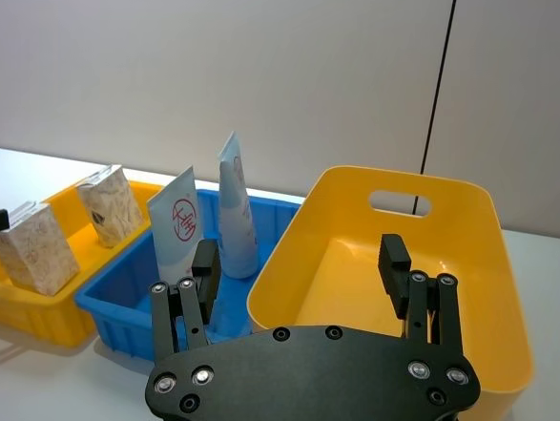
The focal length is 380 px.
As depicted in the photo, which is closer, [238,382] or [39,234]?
[238,382]

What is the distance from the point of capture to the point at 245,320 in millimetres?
395

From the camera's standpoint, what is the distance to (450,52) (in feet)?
1.454

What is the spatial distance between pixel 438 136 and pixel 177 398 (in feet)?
1.604

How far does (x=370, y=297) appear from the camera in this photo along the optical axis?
0.415m

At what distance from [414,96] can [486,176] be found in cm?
15.0

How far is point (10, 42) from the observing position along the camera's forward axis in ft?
2.229

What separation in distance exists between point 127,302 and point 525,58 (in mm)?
525

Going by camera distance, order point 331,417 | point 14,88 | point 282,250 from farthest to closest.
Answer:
point 14,88 → point 282,250 → point 331,417

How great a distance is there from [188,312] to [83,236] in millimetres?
455

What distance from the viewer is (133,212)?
0.509 metres

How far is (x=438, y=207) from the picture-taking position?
16.55 inches

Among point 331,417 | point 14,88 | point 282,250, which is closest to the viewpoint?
point 331,417

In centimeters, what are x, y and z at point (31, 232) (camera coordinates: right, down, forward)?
(-25.3, 2.2, 38.1)

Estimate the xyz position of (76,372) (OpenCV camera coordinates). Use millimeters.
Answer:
(-191, 153, 354)

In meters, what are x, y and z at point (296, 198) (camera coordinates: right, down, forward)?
(0.027, -0.021, 0.630)

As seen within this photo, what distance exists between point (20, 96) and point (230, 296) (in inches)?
25.47

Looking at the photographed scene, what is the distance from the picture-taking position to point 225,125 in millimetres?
614

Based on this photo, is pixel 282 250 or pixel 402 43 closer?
pixel 282 250

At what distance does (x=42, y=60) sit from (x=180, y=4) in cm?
32.4

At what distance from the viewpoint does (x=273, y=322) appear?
31.0 centimetres

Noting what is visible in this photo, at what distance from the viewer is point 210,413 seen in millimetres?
101

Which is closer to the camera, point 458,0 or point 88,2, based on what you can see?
point 458,0
